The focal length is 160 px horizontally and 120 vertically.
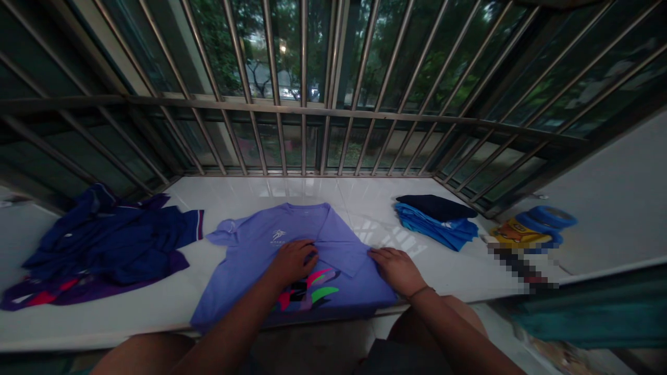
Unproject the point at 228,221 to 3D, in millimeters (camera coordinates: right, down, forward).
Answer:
(-354, 182, 570)

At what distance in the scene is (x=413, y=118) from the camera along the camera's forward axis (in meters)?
0.697

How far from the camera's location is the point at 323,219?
625 millimetres

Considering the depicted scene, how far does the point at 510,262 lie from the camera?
600mm

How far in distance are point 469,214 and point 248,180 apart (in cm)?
103.7

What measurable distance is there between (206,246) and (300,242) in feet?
0.956

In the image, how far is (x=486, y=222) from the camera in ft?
2.322

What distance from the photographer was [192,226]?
21.94 inches

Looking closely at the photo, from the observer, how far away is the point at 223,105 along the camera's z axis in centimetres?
58.3

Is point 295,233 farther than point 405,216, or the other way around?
point 405,216

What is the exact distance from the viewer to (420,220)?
0.608m

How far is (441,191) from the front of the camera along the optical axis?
36.37 inches

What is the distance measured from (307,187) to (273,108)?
580 mm

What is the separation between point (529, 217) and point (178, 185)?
1.443m

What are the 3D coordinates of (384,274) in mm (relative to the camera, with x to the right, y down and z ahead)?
(149, 327, 433)

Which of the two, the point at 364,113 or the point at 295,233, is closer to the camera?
the point at 295,233

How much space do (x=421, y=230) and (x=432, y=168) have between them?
64.8 centimetres

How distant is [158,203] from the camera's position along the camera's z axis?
643 mm

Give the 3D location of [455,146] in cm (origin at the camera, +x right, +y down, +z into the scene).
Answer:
(71.6, -26.8, 91.0)

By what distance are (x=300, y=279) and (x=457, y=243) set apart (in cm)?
52.8
